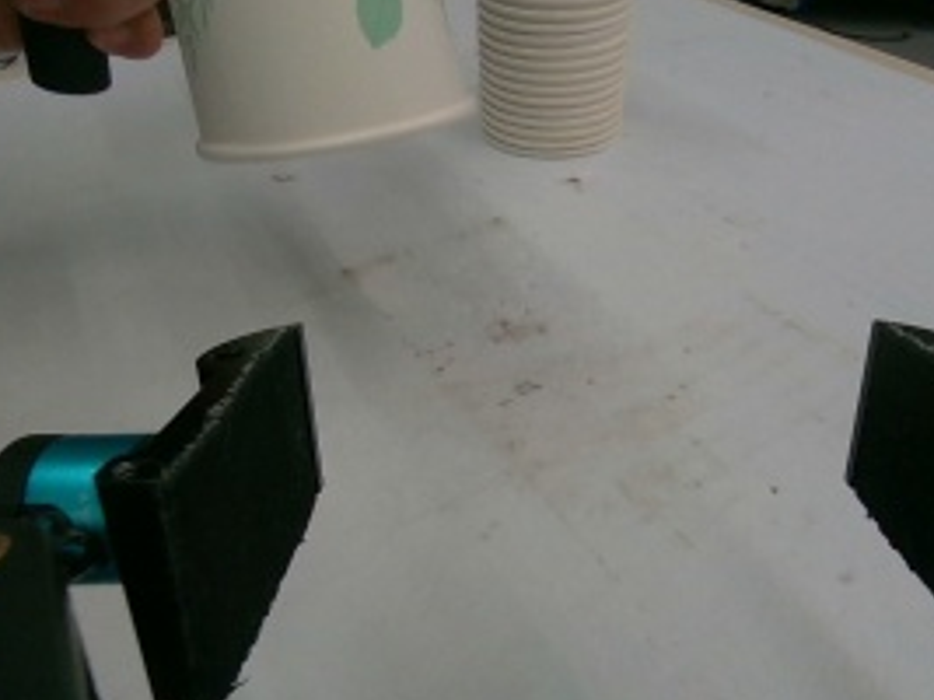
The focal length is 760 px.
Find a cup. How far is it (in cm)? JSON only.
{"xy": [320, 71], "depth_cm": 16.0}
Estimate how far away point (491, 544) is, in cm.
20.4
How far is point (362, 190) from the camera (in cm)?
34.9
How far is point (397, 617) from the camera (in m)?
0.188
